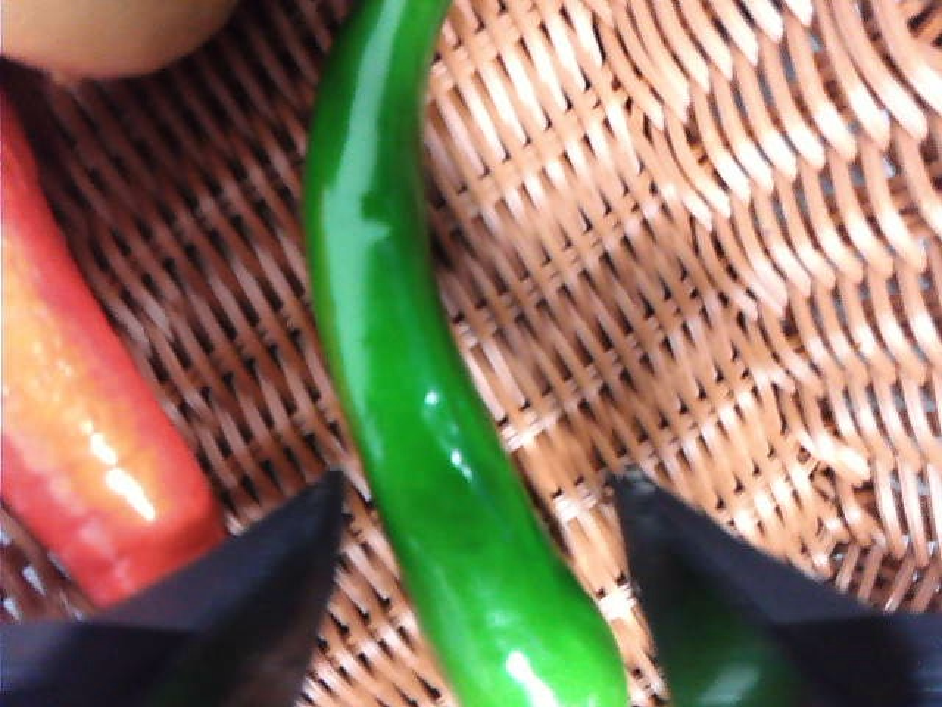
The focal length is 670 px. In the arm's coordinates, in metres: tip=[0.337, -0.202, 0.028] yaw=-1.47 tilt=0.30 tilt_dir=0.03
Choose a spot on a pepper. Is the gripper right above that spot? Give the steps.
Pepper: pixel (405, 367)
Where the gripper would land: (481, 489)
Error right in the picture: about -0.012 m
Error up in the picture: about 0.026 m
Picture right, in the arm's axes = (cos(yaw), sin(yaw)) = (cos(-1.47), sin(-1.47)) = (0.101, -0.995)
Picture up, in the arm's axes = (-sin(yaw), cos(yaw)) = (0.995, 0.101)
Move = error right * picture right + error up * picture up = -0.012 * (0.101, -0.995) + 0.026 * (0.995, 0.101) = (0.025, 0.015) m
Goal = tip + move = (0.337, -0.202) + (0.025, 0.015) = (0.362, -0.187) m
Length of the move = sqrt(0.025^2 + 0.015^2) = 0.029 m
Lined up (within 0.02 m)? 0.029 >= 0.02, so no
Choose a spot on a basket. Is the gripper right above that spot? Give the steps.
Basket: pixel (707, 267)
Where the gripper would land: (481, 489)
Error right in the picture: about 0.046 m
Error up in the picture: about 0.045 m
Picture right, in the arm's axes = (cos(yaw), sin(yaw)) = (cos(-1.47), sin(-1.47)) = (0.101, -0.995)
Picture up, in the arm's axes = (-sin(yaw), cos(yaw)) = (0.995, 0.101)
Move = error right * picture right + error up * picture up = 0.046 * (0.101, -0.995) + 0.045 * (0.995, 0.101) = (0.049, -0.041) m
Goal = tip + move = (0.337, -0.202) + (0.049, -0.041) = (0.386, -0.243) m
Length of the move = sqrt(0.049^2 + (-0.041)^2) = 0.064 m
Lined up (within 0.02 m)? 0.064 >= 0.02, so no
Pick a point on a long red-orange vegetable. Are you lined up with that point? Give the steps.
Long red-orange vegetable: pixel (74, 411)
Where the gripper would land: (481, 489)
Error right in the picture: about -0.064 m
Error up in the picture: about 0.021 m
Picture right, in the arm's axes = (cos(yaw), sin(yaw)) = (cos(-1.47), sin(-1.47)) = (0.101, -0.995)
Picture up, in the arm's axes = (-sin(yaw), cos(yaw)) = (0.995, 0.101)
Move = error right * picture right + error up * picture up = -0.064 * (0.101, -0.995) + 0.021 * (0.995, 0.101) = (0.014, 0.066) m
Goal = tip + move = (0.337, -0.202) + (0.014, 0.066) = (0.351, -0.136) m
Length of the move = sqrt(0.014^2 + 0.066^2) = 0.067 m
Lined up (within 0.02 m)? 0.067 >= 0.02, so no
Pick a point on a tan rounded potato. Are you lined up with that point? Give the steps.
Tan rounded potato: pixel (102, 24)
Where the gripper would land: (481, 489)
Error right in the picture: about -0.051 m
Error up in the picture: about 0.074 m
Picture right, in the arm's axes = (cos(yaw), sin(yaw)) = (cos(-1.47), sin(-1.47)) = (0.101, -0.995)
Picture up, in the arm's axes = (-sin(yaw), cos(yaw)) = (0.995, 0.101)
Move = error right * picture right + error up * picture up = -0.051 * (0.101, -0.995) + 0.074 * (0.995, 0.101) = (0.068, 0.058) m
Goal = tip + move = (0.337, -0.202) + (0.068, 0.058) = (0.405, -0.144) m
Length of the move = sqrt(0.068^2 + 0.058^2) = 0.089 m
Lined up (within 0.02 m)? 0.089 >= 0.02, so no
